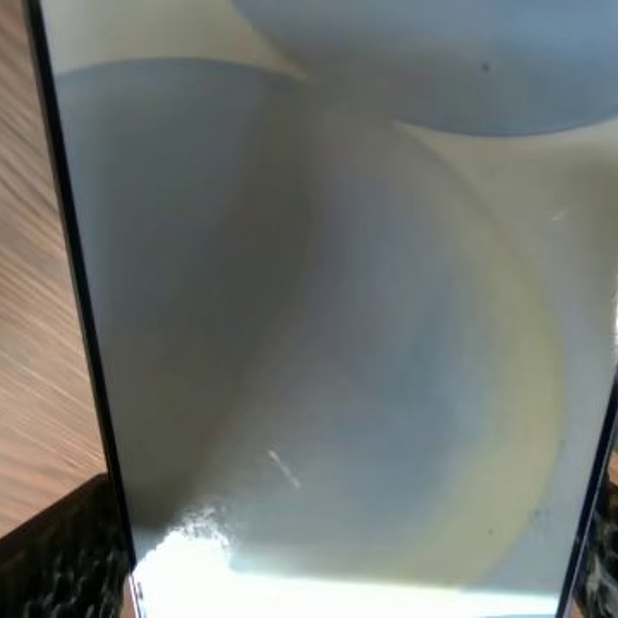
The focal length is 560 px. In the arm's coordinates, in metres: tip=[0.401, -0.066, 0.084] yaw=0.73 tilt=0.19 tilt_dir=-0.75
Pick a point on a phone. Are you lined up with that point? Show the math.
Phone: pixel (368, 177)
Where the gripper would land: (358, 507)
Offset right in the image ≈ 0.001 m
Offset up in the image ≈ 0.057 m
Image right, in the arm's axes = (cos(yaw), sin(yaw)) = (cos(0.73), sin(0.73)) = (0.745, 0.667)
Image up, in the arm's axes = (-sin(yaw), cos(yaw)) = (-0.667, 0.745)
Move = offset right × image right + offset up × image up = 0.001 × (0.745, 0.667) + 0.057 × (-0.667, 0.745) = (-0.037, 0.043) m
New position = tip + move = (0.401, -0.066) + (-0.037, 0.043) = (0.364, -0.023) m
Length of the move = √((-0.037)² + 0.043²) = 0.057 m
Lined up (within 0.02 m)? 0.057 ≥ 0.02, so no
